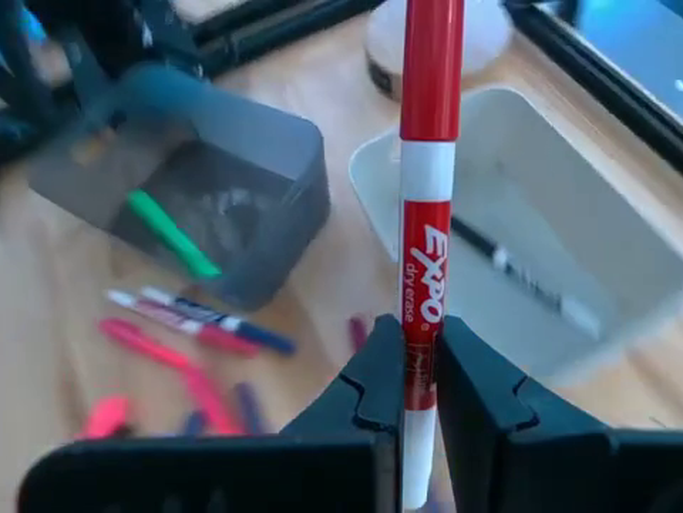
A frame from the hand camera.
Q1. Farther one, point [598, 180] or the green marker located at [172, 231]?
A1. The green marker located at [172, 231].

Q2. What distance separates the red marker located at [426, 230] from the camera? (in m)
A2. That's 0.088 meters.

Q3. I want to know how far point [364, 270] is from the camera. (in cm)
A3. The camera is 35.3 centimeters from point [364, 270].

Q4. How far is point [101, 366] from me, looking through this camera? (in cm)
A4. Roughly 35.1 centimeters from the viewpoint.

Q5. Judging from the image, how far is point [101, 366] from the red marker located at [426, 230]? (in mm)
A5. approx 336 millimeters

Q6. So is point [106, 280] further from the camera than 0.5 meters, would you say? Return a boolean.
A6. False

